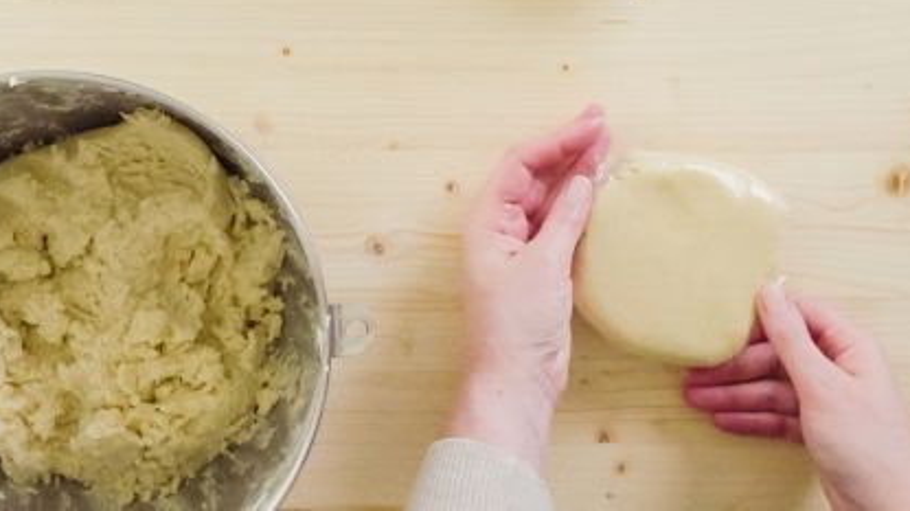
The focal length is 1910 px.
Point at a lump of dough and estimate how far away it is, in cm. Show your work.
Location: (676, 257)
Edges: (632, 349), (722, 167)
Size in pixels = sqrt((722 - 632)**2 + (349 - 167)**2) = 203 px
Physical size ~ 11.4 cm
Depth = focal length * physical size / size in pixels = 1910 * 11.4 / 203 = 107.3 cm
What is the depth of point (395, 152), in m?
1.09
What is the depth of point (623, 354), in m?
1.09
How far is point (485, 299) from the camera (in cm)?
105.4
